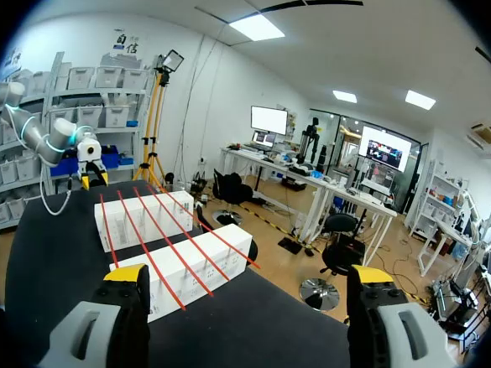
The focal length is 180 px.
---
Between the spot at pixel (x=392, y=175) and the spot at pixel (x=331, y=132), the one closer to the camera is the spot at pixel (x=392, y=175).
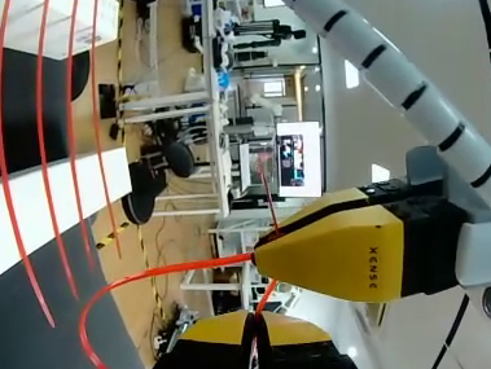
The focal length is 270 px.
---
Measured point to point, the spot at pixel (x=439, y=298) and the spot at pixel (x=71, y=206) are two hundred seventy-six centimetres apart.
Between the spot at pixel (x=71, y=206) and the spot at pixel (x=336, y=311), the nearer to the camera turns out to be the spot at pixel (x=71, y=206).
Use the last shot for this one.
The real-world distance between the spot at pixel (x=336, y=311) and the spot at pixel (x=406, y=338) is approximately two hundred seventy-six centimetres.
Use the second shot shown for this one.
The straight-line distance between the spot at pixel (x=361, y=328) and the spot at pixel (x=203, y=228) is three hundred five centimetres.
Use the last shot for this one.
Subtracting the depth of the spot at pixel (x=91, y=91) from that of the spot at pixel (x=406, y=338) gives ninety-four centimetres.
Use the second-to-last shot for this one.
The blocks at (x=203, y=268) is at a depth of twenty-seven centimetres.
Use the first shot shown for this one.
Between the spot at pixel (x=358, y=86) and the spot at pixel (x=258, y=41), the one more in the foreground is the spot at pixel (x=258, y=41).
